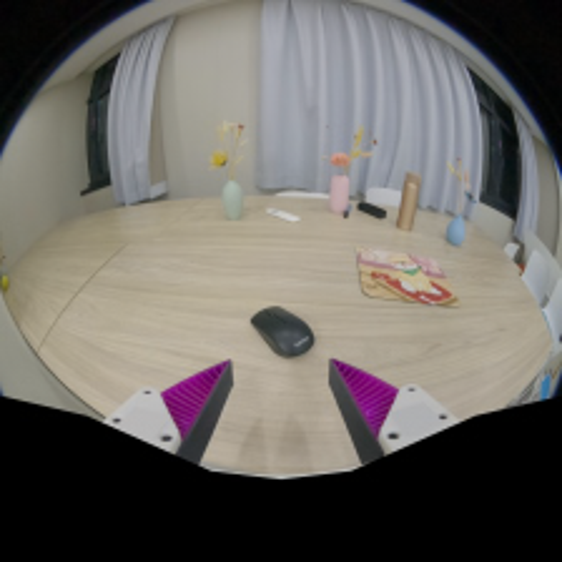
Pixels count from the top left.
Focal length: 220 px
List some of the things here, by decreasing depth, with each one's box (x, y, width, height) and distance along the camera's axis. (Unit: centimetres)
white chair: [364, 188, 37, 20]; 121.8 cm
pink vase: [329, 176, 20, 37]; 71.1 cm
light green vase: [221, 181, 22, 40]; 65.8 cm
pink flower: [331, 153, 20, 15]; 62.9 cm
brown cylinder: [396, 181, 23, 50]; 62.2 cm
blue vase: [447, 216, 17, 30]; 59.2 cm
yellow flower: [211, 151, 17, 17]; 59.2 cm
colorful paper placemat: [356, 248, 103, 58]; 46.6 cm
black computer mouse: [251, 306, 63, 50]; 30.6 cm

